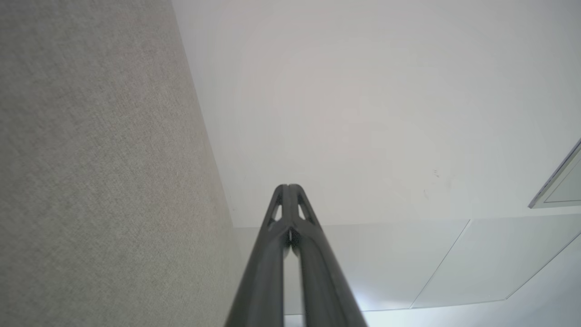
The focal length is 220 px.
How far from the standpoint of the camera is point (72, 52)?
0.149 metres

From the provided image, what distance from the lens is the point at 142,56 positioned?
22.7 cm

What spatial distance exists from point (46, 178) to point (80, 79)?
0.074 meters

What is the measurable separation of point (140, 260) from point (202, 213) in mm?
148

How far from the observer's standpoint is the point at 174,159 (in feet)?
0.907

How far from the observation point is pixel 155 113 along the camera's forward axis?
242mm

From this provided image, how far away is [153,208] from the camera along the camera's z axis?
0.231m

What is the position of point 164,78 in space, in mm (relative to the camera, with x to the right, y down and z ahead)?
(-153, -94, 271)

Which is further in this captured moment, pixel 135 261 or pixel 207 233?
pixel 207 233

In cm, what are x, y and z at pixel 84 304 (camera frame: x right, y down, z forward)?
(-14.8, 10.7, 15.1)

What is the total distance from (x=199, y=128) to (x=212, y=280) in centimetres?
26.5

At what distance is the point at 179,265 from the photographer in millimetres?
277

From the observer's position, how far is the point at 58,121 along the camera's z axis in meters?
0.139

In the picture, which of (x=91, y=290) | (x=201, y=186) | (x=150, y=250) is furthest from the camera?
(x=201, y=186)

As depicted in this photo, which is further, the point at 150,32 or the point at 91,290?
the point at 150,32

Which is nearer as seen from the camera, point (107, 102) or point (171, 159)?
point (107, 102)

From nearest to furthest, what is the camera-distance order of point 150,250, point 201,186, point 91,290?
1. point 91,290
2. point 150,250
3. point 201,186

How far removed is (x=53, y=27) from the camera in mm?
136

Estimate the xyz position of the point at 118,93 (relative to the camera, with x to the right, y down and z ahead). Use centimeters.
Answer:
(-15.0, -5.5, 19.2)

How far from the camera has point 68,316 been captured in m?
0.139

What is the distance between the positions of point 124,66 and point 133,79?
0.014m

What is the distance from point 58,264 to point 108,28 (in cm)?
18.3

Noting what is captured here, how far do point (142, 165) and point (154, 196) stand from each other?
38 millimetres
